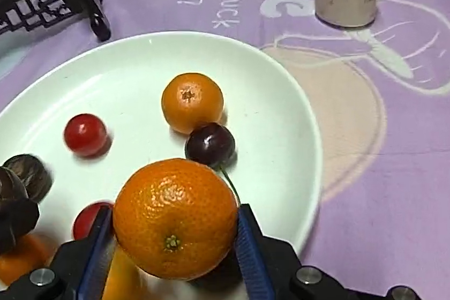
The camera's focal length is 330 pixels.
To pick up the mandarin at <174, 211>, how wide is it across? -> about 42 millimeters
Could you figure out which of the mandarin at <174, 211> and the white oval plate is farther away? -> the white oval plate
